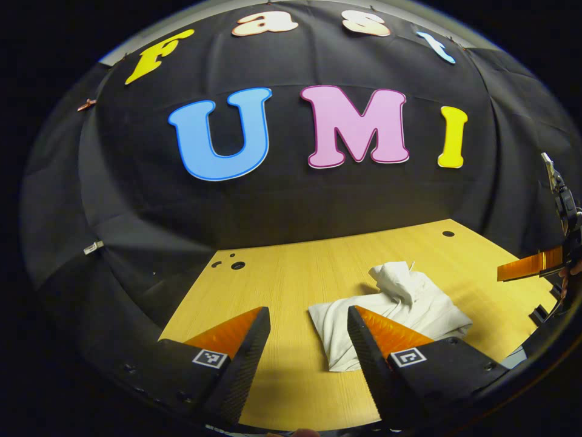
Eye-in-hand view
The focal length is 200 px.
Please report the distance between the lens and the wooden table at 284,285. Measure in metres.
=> 0.537 m.
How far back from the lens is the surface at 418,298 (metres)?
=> 0.326 m.
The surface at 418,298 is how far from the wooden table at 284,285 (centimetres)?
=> 36.8 cm.
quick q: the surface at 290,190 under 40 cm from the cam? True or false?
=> False.
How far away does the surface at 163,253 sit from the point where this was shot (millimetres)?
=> 661 mm.
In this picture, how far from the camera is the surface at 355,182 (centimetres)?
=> 61.1 cm.
